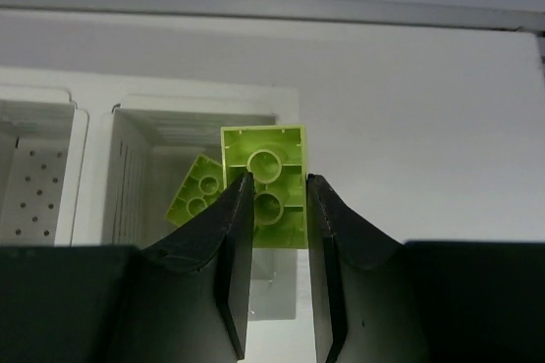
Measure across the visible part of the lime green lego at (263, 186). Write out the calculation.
Physical size ≈ 4.6 cm
Opposite edges: (263, 126), (264, 247)
Size in the image = √((264 − 263)² + (247 − 126)²) = 121 px
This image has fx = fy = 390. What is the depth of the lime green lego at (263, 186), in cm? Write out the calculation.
Depth = focal length × physical size / size in the image = 390 × 4.6 / 121 = 14.8 cm
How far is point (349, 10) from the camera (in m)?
0.37
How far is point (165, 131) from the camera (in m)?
0.22
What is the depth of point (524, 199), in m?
0.34
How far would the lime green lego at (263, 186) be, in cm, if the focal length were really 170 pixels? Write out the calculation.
Depth = focal length × physical size / size in the image = 170 × 4.6 / 121 = 6.5 cm
